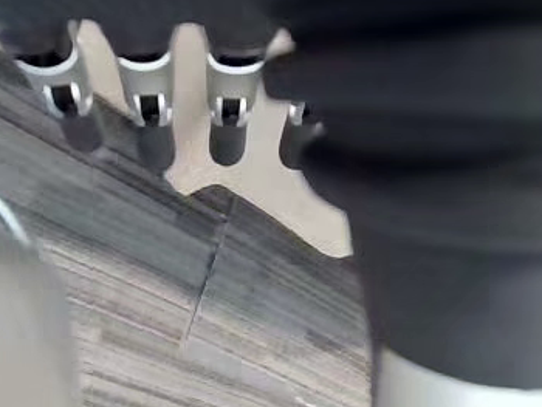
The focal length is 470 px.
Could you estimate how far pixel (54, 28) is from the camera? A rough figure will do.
9 centimeters
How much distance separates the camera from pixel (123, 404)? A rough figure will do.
60 centimeters
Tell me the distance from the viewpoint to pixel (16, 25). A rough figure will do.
9 centimeters
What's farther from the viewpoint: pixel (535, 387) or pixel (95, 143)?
Pixel (95, 143)
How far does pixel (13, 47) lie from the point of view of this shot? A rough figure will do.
11 centimeters
